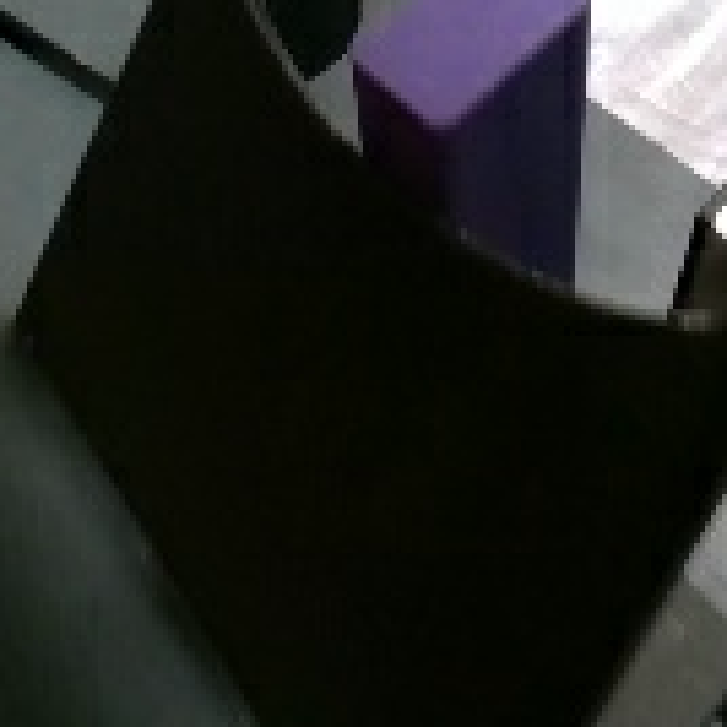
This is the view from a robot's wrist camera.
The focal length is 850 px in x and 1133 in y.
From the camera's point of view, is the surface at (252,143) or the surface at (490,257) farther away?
surface at (252,143)

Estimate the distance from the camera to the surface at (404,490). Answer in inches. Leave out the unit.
4.4

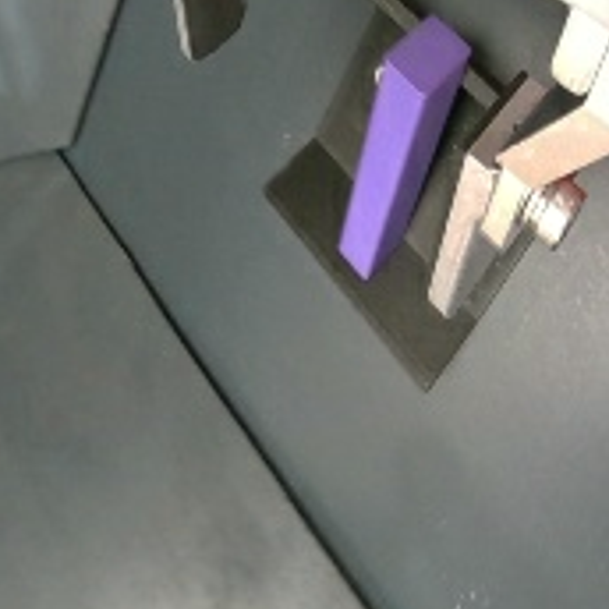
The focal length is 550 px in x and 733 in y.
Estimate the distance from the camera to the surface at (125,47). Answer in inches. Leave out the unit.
15.4

